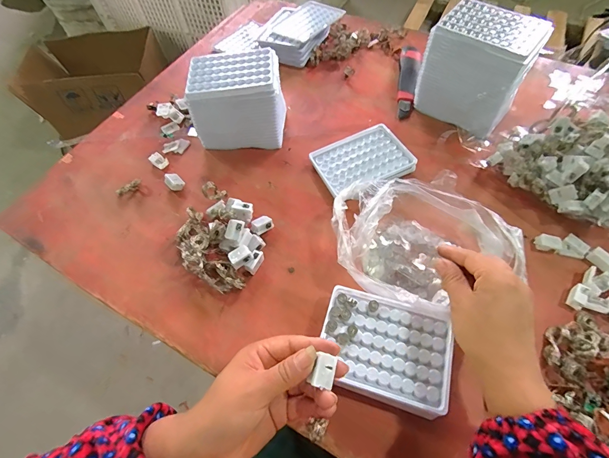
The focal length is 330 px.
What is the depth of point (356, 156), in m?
0.474
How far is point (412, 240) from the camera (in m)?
0.357
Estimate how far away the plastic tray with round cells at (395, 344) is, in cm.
34.4
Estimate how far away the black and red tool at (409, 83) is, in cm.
58.1
